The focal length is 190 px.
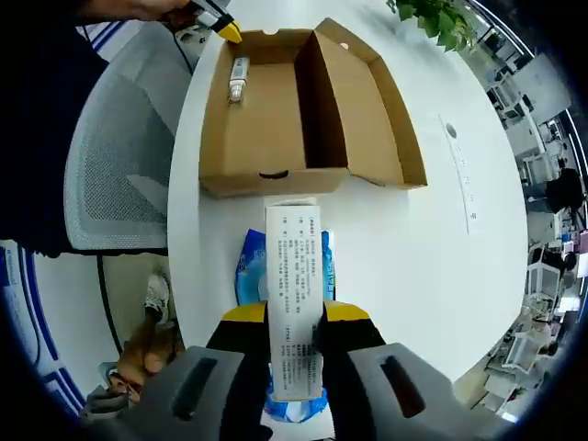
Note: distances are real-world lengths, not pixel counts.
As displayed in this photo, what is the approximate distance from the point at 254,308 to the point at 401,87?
1.652 ft

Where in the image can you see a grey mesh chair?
(129, 156)

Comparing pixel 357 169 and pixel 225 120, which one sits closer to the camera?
pixel 357 169

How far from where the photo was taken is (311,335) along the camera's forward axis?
0.276 feet

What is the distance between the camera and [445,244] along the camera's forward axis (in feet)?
0.93

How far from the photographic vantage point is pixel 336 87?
0.20 m

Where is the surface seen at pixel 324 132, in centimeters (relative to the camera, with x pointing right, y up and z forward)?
(4.2, 11.9, 25.2)

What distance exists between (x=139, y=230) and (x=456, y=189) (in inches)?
22.74

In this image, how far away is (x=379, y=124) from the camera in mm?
262

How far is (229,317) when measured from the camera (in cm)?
8.4

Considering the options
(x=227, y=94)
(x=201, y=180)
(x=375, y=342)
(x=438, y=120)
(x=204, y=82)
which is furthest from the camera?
(x=438, y=120)

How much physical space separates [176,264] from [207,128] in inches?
7.62

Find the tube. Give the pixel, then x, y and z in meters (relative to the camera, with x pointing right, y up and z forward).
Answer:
(239, 78), at (-0.095, 0.238, 0.259)

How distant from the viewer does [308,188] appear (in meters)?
0.24

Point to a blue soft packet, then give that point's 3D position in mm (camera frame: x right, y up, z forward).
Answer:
(248,271), at (-55, -64, 220)

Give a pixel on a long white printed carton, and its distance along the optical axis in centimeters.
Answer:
(294,276), 9.1 centimeters

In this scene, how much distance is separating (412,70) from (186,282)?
713 millimetres

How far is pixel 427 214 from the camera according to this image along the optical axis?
28.7 centimetres

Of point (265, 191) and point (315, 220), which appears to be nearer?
point (315, 220)

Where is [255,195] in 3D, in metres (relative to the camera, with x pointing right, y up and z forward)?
(-0.053, 0.031, 0.262)

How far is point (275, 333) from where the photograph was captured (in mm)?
84

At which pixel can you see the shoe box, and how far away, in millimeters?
(276, 119), 282 millimeters
